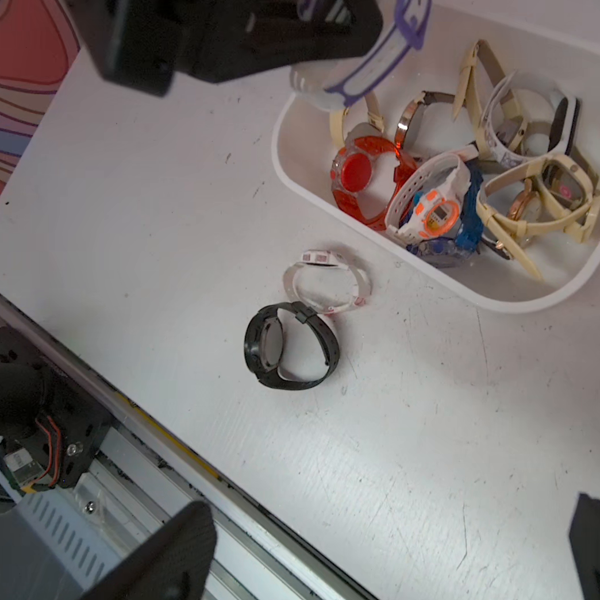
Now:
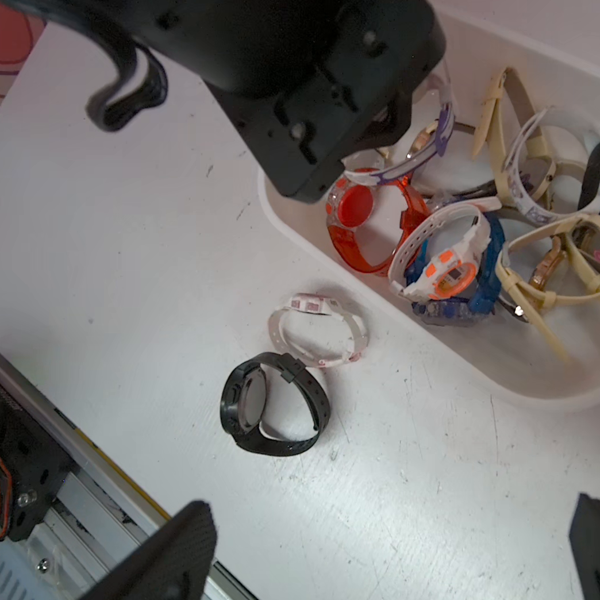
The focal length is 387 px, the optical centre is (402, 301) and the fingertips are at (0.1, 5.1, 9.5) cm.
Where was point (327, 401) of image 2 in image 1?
[337, 342]
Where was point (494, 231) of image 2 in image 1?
[474, 177]
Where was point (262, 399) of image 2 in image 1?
[280, 347]
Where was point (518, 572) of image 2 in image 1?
[508, 475]
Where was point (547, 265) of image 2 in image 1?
[520, 203]
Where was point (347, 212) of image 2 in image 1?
[349, 178]
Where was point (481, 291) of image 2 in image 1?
[465, 230]
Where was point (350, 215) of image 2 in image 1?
[352, 180]
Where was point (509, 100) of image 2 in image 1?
[482, 67]
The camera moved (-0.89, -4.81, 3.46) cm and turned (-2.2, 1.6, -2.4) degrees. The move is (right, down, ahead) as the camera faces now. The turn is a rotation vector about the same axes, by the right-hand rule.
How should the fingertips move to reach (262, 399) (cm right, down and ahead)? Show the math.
Same point in image 1: (280, 347)
Lens distortion: small
With the camera's turn undone = (280, 347) rotated by (2.2, -1.6, 2.4) degrees = (267, 327)
Shift in y = 327 - 399 = -72 px
Pixels from centre = 327 - 301 = 26 px
Depth = (focal length * move down - pixels from centre * move ahead) / shift = (387 * (-4.81) - 26 * 3.46) / (-72) = (-1861.47 - 89.96) / (-72) = -1951.43 / (-72) = 27.1 cm
Right of the camera ≈ -9.8 cm
Down from the camera ≈ 6.4 cm
From the fingertips = (right, down, depth) - fingertips = (-9.8, 6.4, 27.1) - (0.1, 5.1, 9.5) = (-9.9, 1.3, 17.6) cm
Between the fingers? no
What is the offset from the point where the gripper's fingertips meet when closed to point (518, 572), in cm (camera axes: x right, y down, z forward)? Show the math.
Same point in image 1: (508, 475)
Lens distortion: small
With the camera's turn undone = (508, 475) rotated by (2.2, -1.6, 2.4) degrees = (488, 460)
Shift in y = 460 - 572 = -112 px
Pixels from centre = 460 - 301 = 159 px
Depth = (focal length * move down - pixels from centre * move ahead) / shift = (387 * (-4.81) - 159 * 3.46) / (-112) = (-1861.47 - 550.14) / (-112) = -2411.61 / (-112) = 21.5 cm
Right of the camera ≈ 6.4 cm
Down from the camera ≈ 14.1 cm
From the fingertips = (right, down, depth) - fingertips = (6.4, 14.1, 21.5) - (0.1, 5.1, 9.5) = (6.3, 9.0, 12.0) cm
Between the fingers? no
